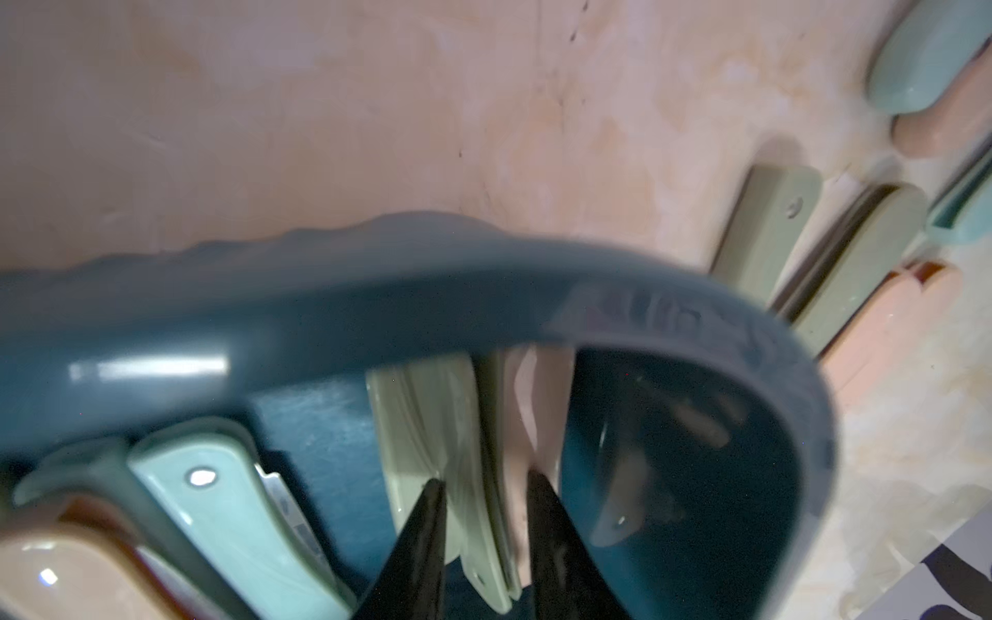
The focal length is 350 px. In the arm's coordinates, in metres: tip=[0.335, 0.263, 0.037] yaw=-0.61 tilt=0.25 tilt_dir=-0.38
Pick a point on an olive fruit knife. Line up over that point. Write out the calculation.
Olive fruit knife: pixel (471, 429)
Where the gripper would land: (488, 499)
Error right in the picture: about -0.004 m
Error up in the picture: about 0.022 m
Picture right, in the arm's axes = (cos(yaw), sin(yaw)) = (cos(-0.61), sin(-0.61)) = (0.820, -0.573)
Picture up, in the arm's axes = (-sin(yaw), cos(yaw)) = (0.573, 0.820)
Move = error right * picture right + error up * picture up = -0.004 * (0.820, -0.573) + 0.022 * (0.573, 0.820) = (0.009, 0.020) m
Target = tip + move = (0.335, 0.263) + (0.009, 0.020) = (0.344, 0.283) m
Distance to move = sqrt(0.009^2 + 0.020^2) = 0.022 m
Lined up already (within 0.02 m)? 0.022 >= 0.02, so no
